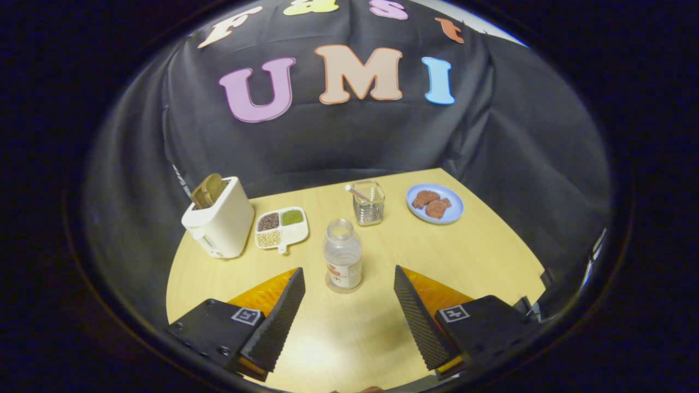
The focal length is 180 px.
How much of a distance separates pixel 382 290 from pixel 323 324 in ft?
0.480

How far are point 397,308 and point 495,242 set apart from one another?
0.384 meters

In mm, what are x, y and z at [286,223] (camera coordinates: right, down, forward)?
(-191, 66, 486)

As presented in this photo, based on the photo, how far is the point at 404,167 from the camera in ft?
2.779

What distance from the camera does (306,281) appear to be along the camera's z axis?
1.141 feet

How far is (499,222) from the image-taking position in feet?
1.573

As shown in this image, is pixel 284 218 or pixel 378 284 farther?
pixel 284 218

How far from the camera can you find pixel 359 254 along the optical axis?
0.269m

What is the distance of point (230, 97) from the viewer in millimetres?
436

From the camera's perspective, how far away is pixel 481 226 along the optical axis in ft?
1.557

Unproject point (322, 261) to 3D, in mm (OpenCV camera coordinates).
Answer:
(-74, 157, 400)

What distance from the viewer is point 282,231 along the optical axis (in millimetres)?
459

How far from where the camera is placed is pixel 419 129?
0.734m

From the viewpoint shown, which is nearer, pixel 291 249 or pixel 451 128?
pixel 291 249

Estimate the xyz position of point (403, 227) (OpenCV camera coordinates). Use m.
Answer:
(0.143, 0.080, 0.497)

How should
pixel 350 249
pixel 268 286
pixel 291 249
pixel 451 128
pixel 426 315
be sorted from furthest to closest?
pixel 451 128
pixel 291 249
pixel 350 249
pixel 268 286
pixel 426 315

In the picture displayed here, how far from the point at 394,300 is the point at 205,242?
46.6cm

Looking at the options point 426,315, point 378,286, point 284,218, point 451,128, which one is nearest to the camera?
point 426,315

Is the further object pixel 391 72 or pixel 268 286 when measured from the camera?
pixel 391 72

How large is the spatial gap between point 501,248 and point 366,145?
0.688 metres

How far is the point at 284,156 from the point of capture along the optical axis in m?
0.681

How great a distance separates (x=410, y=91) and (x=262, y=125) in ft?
2.100

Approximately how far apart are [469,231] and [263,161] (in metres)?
0.820
